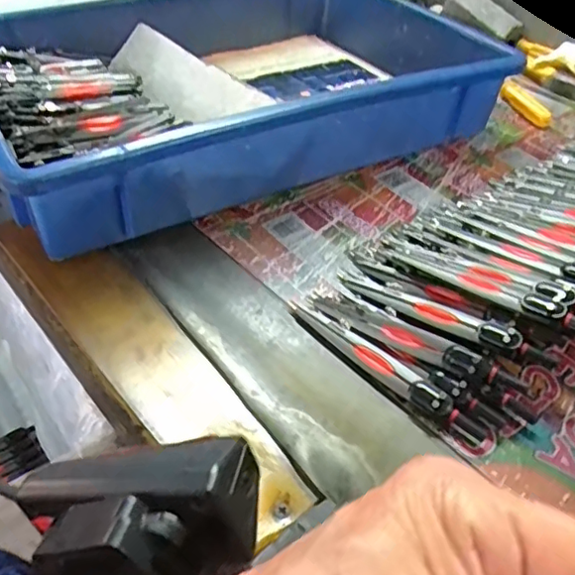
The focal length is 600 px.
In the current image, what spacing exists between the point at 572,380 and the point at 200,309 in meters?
0.216

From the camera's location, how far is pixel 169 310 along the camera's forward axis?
0.357m

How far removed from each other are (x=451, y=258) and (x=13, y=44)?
0.406 meters

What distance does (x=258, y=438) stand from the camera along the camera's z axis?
0.292m

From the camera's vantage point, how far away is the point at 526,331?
0.331 meters

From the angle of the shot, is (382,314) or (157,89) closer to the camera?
(382,314)

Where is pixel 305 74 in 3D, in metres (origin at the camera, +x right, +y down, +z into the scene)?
(0.019, -0.222, 0.623)

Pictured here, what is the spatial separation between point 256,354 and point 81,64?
314mm

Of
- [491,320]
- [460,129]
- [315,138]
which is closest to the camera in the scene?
[491,320]

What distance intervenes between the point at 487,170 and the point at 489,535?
16.56 inches

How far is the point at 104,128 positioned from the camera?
1.319ft

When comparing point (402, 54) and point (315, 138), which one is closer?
point (315, 138)

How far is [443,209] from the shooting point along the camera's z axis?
1.466 feet

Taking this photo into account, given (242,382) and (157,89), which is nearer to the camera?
(242,382)

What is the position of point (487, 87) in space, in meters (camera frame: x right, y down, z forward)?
(0.167, -0.167, 0.505)

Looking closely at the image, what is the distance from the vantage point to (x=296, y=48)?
664 mm

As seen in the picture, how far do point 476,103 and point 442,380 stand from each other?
0.288m

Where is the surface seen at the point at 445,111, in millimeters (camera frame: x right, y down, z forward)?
(129, -144, 492)

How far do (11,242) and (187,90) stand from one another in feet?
0.683

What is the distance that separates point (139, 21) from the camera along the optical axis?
56.7 cm

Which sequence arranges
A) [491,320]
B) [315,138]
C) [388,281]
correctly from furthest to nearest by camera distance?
[315,138] → [388,281] → [491,320]

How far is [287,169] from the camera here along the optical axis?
440 millimetres

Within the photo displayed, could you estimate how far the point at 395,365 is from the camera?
0.327 meters
